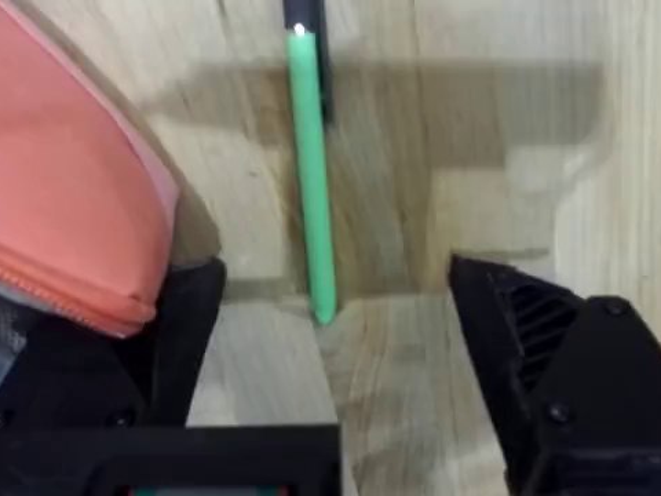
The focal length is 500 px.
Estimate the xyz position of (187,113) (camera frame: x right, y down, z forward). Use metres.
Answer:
(-0.053, -0.050, 0.186)

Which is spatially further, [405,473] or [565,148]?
[405,473]

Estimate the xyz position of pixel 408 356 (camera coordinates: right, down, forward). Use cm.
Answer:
(3.5, 4.9, 22.8)

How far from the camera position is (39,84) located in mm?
166

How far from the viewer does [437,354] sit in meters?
0.23

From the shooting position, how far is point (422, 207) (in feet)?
0.67

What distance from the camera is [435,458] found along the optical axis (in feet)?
0.81

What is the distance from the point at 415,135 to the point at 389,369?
0.10 meters

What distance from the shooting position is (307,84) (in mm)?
177

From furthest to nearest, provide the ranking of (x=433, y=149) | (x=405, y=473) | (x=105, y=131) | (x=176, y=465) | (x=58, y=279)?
(x=405, y=473) > (x=433, y=149) > (x=105, y=131) > (x=58, y=279) > (x=176, y=465)

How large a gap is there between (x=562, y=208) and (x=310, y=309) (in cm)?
11.4

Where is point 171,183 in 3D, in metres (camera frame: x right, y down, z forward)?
(-0.059, -0.024, 0.188)

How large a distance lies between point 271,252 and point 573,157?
0.419 ft

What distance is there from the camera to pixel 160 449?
0.10m

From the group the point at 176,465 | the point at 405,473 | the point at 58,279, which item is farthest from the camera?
the point at 405,473

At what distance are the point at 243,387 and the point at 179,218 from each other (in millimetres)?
82

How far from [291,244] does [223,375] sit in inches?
2.70

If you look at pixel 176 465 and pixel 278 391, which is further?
pixel 278 391

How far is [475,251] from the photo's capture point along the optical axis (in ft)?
0.70

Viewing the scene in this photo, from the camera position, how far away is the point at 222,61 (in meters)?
0.18

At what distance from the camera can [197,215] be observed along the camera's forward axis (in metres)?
0.20

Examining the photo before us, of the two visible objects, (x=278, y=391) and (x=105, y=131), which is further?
(x=278, y=391)

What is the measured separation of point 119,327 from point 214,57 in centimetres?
9.9
